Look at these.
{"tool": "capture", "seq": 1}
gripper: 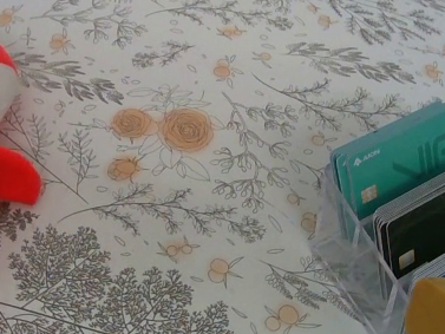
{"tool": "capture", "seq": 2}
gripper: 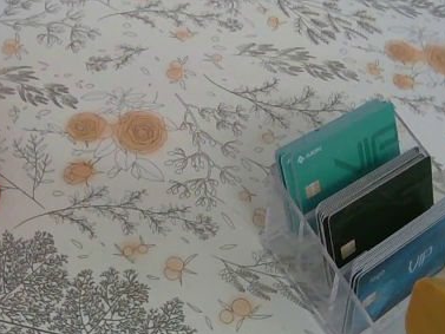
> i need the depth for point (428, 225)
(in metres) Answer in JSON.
{"answer_m": 0.279}
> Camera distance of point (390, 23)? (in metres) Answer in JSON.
{"answer_m": 0.461}
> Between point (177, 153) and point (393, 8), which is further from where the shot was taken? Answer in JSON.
{"answer": "point (393, 8)"}
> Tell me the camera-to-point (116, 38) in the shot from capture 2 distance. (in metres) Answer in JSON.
{"answer_m": 0.392}
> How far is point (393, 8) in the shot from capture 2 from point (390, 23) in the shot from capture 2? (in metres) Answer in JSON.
{"answer_m": 0.025}
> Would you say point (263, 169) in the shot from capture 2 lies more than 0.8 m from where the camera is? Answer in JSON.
{"answer": false}
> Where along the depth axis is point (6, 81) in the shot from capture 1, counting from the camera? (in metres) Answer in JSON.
{"answer_m": 0.286}
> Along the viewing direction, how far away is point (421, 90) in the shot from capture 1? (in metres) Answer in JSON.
{"answer_m": 0.393}
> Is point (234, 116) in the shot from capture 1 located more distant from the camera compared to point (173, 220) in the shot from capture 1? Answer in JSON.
{"answer": true}
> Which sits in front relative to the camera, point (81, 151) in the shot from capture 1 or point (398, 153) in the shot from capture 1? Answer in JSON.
{"answer": "point (398, 153) in the shot from capture 1"}
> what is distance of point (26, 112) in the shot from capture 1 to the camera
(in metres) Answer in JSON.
{"answer_m": 0.332}
